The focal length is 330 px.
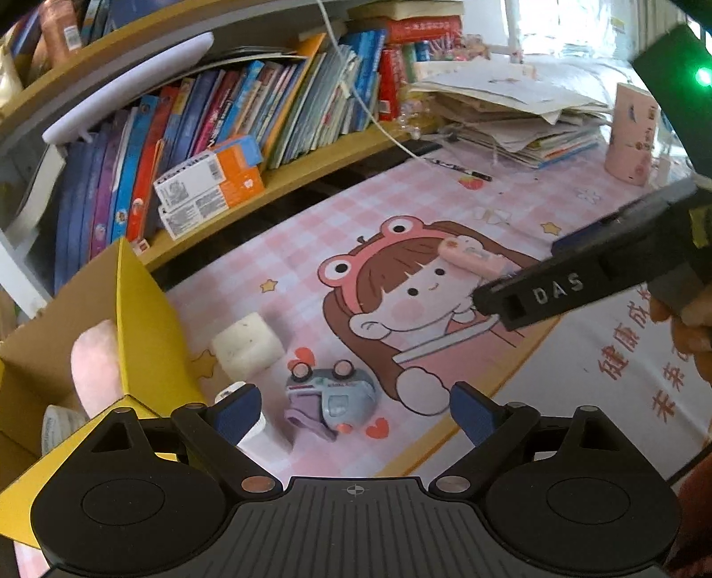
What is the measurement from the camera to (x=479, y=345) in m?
0.252

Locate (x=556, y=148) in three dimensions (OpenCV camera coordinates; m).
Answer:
(0.316, -0.252, 0.413)

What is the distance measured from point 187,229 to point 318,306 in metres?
0.223

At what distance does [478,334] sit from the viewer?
260mm

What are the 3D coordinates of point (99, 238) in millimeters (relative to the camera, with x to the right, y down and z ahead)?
(-359, -96, 354)

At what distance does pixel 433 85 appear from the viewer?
1.245ft

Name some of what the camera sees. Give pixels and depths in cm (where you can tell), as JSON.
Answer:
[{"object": "white charger plug", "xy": [263, 429]}, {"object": "small blue toy car", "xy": [332, 396], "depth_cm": 20.6}, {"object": "pink cup", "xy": [632, 134]}, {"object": "pink soft toy", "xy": [96, 365], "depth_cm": 18.2}, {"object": "yellow cardboard box", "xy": [147, 338], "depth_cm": 20.3}, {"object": "white block", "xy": [247, 349], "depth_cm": 25.6}]

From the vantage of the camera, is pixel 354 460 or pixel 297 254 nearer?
pixel 354 460

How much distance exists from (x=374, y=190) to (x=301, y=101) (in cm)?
18.4

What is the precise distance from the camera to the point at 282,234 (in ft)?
1.340

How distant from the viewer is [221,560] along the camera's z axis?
3.8 cm

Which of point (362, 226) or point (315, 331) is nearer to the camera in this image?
point (315, 331)

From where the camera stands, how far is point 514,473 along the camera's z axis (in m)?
0.059

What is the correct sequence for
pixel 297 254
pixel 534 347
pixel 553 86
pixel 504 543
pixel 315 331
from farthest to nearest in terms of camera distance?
pixel 553 86 > pixel 297 254 > pixel 315 331 > pixel 534 347 > pixel 504 543

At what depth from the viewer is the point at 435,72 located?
48.8 centimetres

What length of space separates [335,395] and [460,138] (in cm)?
52.6

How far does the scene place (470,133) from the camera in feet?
1.627

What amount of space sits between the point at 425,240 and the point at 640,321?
0.243 m
